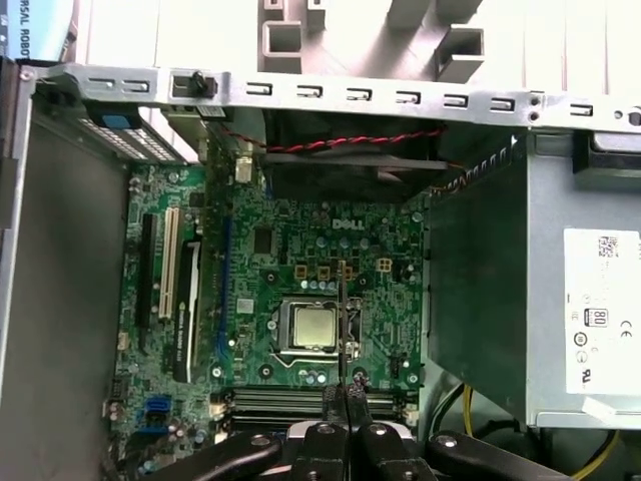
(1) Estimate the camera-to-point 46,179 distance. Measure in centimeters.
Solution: Roughly 22.6cm.
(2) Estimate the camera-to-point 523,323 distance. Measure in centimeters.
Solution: Roughly 19.0cm.
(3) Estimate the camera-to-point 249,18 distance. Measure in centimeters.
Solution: Roughly 35.4cm.
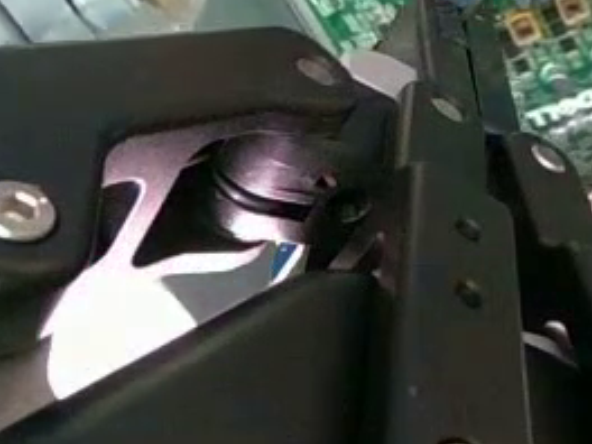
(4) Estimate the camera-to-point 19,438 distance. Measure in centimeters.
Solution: Roughly 6.4cm.
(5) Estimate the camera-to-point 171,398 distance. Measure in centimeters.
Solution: Roughly 7.1cm.
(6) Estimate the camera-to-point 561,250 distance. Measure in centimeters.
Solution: Roughly 10.1cm.
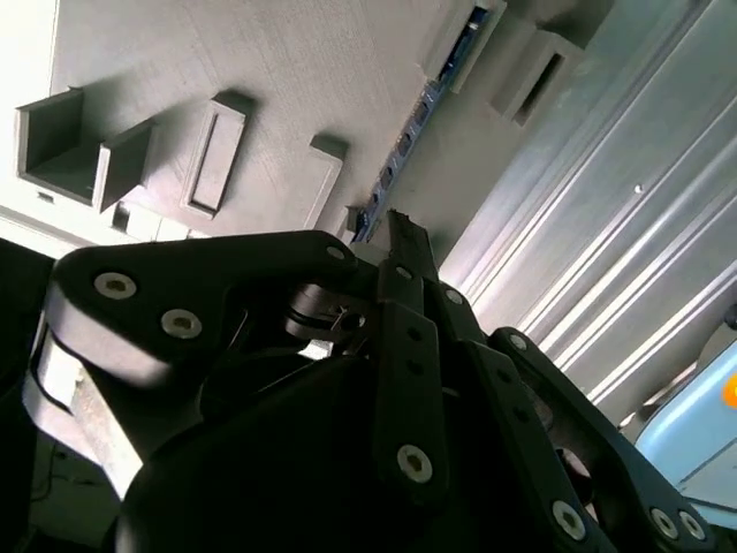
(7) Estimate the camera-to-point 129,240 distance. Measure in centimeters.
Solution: Roughly 25.8cm.
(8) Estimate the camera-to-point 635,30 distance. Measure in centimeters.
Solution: Roughly 19.3cm.
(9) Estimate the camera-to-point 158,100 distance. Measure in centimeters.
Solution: Roughly 20.9cm.
